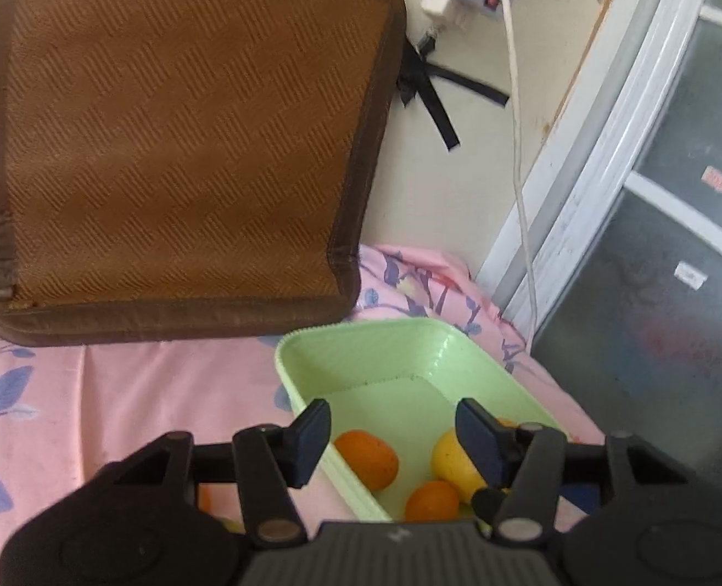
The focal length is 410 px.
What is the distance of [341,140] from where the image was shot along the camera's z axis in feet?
1.182

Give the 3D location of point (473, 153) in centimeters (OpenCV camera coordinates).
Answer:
(13.5, -17.4, 47.3)

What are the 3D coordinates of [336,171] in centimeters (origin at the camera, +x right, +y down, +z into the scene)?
(-2.4, -11.5, 37.7)

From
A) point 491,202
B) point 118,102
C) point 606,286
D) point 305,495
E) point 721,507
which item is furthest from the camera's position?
point 491,202

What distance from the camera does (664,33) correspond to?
1.116 feet

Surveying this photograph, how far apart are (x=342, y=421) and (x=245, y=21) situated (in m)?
0.317

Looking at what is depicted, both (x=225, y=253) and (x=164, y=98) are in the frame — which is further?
(x=225, y=253)

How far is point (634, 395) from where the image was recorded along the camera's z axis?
420 millimetres

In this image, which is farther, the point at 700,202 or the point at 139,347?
the point at 700,202

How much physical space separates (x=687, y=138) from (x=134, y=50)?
57.2cm

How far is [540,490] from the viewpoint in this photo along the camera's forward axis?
0.218ft

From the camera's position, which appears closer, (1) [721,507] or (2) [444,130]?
(1) [721,507]

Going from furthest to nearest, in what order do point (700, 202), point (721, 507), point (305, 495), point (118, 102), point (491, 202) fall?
1. point (491, 202)
2. point (700, 202)
3. point (118, 102)
4. point (305, 495)
5. point (721, 507)

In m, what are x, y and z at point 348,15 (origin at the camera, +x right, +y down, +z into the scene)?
(-0.016, -0.237, 0.291)

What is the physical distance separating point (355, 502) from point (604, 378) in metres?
0.413

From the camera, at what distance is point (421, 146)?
0.435 metres

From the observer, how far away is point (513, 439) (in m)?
0.101

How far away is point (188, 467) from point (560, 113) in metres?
0.589

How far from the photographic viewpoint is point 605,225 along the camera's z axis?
0.456 metres

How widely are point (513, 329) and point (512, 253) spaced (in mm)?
114

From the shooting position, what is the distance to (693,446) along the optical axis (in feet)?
1.123

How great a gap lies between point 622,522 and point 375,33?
37.7 centimetres

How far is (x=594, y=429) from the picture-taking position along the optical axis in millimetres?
364
